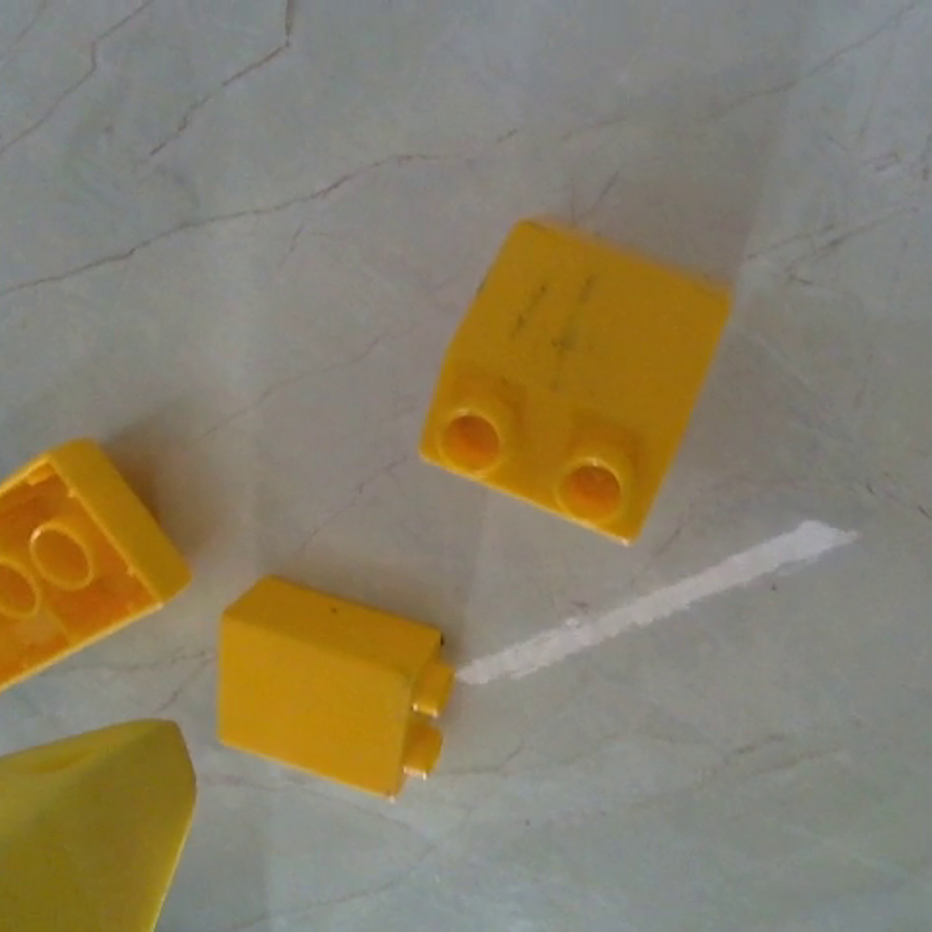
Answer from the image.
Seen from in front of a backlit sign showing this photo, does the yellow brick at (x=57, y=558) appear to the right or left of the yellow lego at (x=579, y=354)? left
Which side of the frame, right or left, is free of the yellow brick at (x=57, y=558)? right
